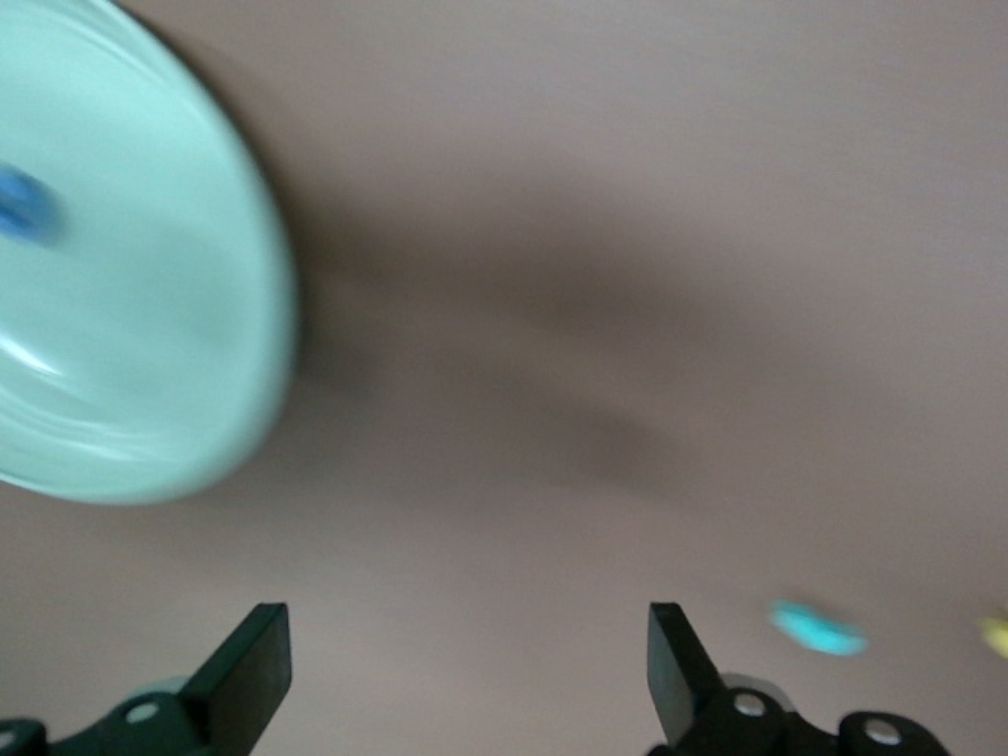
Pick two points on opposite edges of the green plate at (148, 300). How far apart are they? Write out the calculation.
Actual size: about 17.5 cm
Edges: (147, 32), (147, 501)
Apparent size = 501 - 32 = 469 px
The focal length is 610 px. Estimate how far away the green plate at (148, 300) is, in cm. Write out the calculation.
Depth = focal length * actual size / apparent size = 610 * 17.5 / 469 = 22.8 cm
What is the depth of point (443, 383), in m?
0.246
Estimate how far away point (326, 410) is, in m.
0.256
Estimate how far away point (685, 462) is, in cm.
24.9
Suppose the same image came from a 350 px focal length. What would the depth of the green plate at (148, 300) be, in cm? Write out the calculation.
Depth = focal length * actual size / apparent size = 350 * 17.5 / 469 = 13.1 cm
